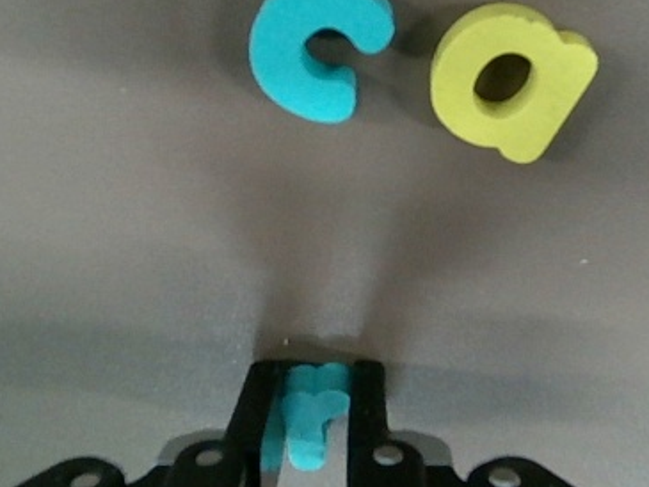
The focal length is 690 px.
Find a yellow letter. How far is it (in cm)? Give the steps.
Pixel: (520, 125)
Endpoints: (439, 42), (568, 114)
Apparent size = √((568 - 439)² + (114 - 42)²) = 148 px
Real size ≈ 2.6 cm
Distance from the camera = focal length · real size / apparent size = 690 · 2.6 / 148 = 12.1 cm
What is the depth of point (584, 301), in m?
0.144
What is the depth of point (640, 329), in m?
0.147
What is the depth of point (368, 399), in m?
0.141
